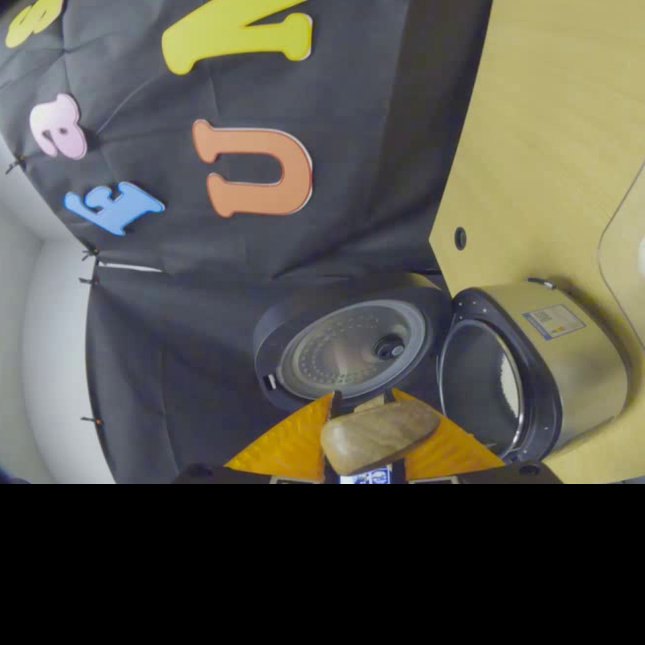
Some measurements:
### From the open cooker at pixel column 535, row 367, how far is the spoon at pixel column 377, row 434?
10.1 inches

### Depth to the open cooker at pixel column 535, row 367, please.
9.7 inches

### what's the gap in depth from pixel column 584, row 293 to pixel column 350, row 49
7.4 inches

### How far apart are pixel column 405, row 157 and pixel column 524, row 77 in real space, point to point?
15.7 inches

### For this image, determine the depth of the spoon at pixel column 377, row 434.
3.5 inches

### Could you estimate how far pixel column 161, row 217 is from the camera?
34.3 inches

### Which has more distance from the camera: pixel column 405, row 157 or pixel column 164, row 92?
Pixel column 405, row 157

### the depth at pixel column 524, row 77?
15.6 inches

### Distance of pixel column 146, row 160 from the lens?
28.2 inches

